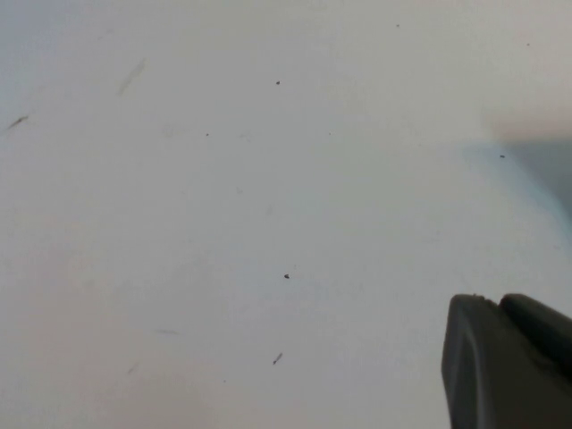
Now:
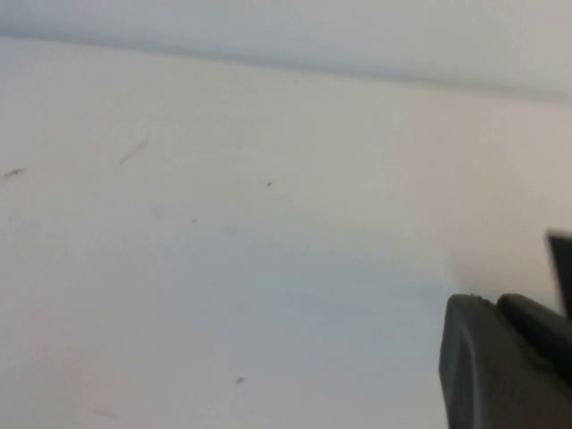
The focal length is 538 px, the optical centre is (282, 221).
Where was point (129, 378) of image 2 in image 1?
[163, 308]
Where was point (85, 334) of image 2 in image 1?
[114, 273]
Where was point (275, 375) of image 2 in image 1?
[307, 284]
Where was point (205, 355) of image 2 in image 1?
[234, 275]
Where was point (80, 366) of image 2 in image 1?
[115, 304]
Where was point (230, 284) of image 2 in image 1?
[249, 202]
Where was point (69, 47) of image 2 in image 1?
out of view
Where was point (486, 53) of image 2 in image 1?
out of view
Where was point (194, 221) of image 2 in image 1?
[203, 143]
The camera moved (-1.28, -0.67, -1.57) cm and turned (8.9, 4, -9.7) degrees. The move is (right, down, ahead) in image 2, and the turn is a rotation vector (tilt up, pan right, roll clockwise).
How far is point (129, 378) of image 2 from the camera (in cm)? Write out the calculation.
Same point in image 1: (163, 308)
Lens distortion: small
Corrected for the turn = (163, 308) rotated by (-8.9, -4, 9.7) degrees = (97, 373)
Shift in x = 97 − 129 = -32 px
Pixels from centre = 97 − 282 = -185 px
Depth = (focal length × move right − pixels from centre × move ahead) ÷ shift = (538 × (-1.28) − (-185) × (-1.57)) ÷ (-32) = (-688.64 − 290.45) ÷ (-32) = -979.09 ÷ (-32) = 30.6 cm
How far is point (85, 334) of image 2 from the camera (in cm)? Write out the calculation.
Same point in image 1: (114, 273)
Lens distortion: small
Corrected for the turn = (114, 273) rotated by (-8.9, -4, 9.7) degrees = (53, 327)
Shift in x = 53 − 85 = -32 px
Pixels from centre = 53 − 282 = -229 px
Depth = (focal length × move right − pixels from centre × move ahead) ÷ shift = (538 × (-1.28) − (-229) × (-1.57)) ÷ (-32) = (-688.64 − 359.53) ÷ (-32) = -1048.17 ÷ (-32) = 32.8 cm
